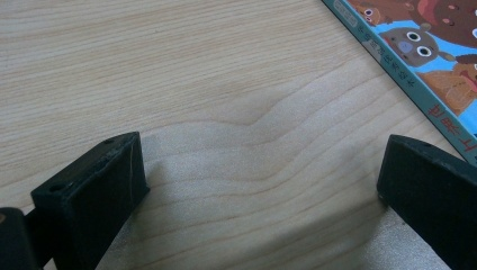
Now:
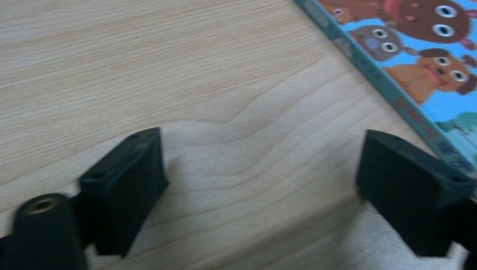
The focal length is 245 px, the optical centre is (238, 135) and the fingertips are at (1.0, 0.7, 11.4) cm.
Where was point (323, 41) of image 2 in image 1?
[351, 42]
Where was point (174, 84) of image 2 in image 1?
[195, 83]
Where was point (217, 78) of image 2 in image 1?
[240, 77]
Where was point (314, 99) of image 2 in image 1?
[341, 104]
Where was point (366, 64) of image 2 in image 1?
[398, 69]
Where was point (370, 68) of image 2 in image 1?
[403, 73]
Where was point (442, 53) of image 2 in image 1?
out of view
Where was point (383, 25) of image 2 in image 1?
[416, 27]
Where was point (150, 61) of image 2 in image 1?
[170, 57]
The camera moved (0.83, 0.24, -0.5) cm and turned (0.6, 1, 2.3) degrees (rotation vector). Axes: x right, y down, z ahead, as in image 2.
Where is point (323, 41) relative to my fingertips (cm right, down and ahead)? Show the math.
In image 1: (351, 42)
Lens distortion: small
With the camera's turn undone = (351, 42) rotated by (-0.6, -1, -2.3) degrees = (342, 41)
Disparity in x = 342 − 323 = 19 px
Pixels from centre = 342 − 238 = 104 px
Depth = (focal length × move right − pixels from centre × move ahead) / disparity = (245 × 0.83 − 104 × (-0.5)) / 19 = (203.35 − (-52)) / 19 = 255.35 / 19 = 13.4 cm
Right of the camera = (x − centre x) × depth / focal length = (323 − 238) × 13.4 / 245 = 4.6 cm
Down from the camera = (y − centre y) × depth / focal length = (41 − 135) × 13.4 / 245 = -5.1 cm
Offset = (right, down, depth) − fingertips = (4.6, -5.1, 13.4) − (1.0, 0.7, 11.4) = (3.6, -5.8, 2.0) cm
Is that point where the fingertips would close? no
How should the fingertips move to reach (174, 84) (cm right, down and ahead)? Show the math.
In image 1: (195, 83)
Lens distortion: small
With the camera's turn undone = (195, 83) rotated by (-0.6, -1, -2.3) degrees = (189, 87)
Disparity in x = 189 − 174 = 15 px
Pixels from centre = 189 − 238 = -49 px
Depth = (focal length × move right − pixels from centre × move ahead) / disparity = (245 × 0.83 − (-49) × (-0.5)) / 15 = (203.35 − 24.5) / 15 = 178.85 / 15 = 11.9 cm
Right of the camera = (x − centre x) × depth / focal length = (174 − 238) × 11.9 / 245 = -3.1 cm
Down from the camera = (y − centre y) × depth / focal length = (84 − 135) × 11.9 / 245 = -2.5 cm
Offset = (right, down, depth) − fingertips = (-3.1, -2.5, 11.9) − (1.0, 0.7, 11.4) = (-4.1, -3.2, 0.5) cm
Is that point where the fingertips would close? no
